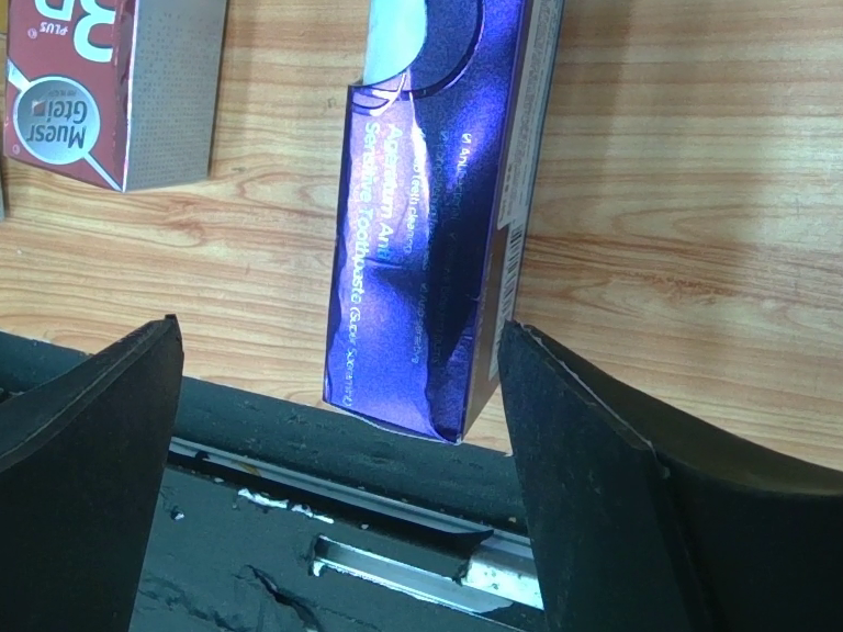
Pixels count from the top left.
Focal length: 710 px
Against the black rail @ (357, 526), in depth from the camera, the purple carton @ (448, 179) is closer.
Considering only the image's vertical axis, the way the purple carton @ (448, 179) lies from the black rail @ (357, 526) is up.
Horizontal side of the purple carton @ (448, 179) where the fingertips appear: left
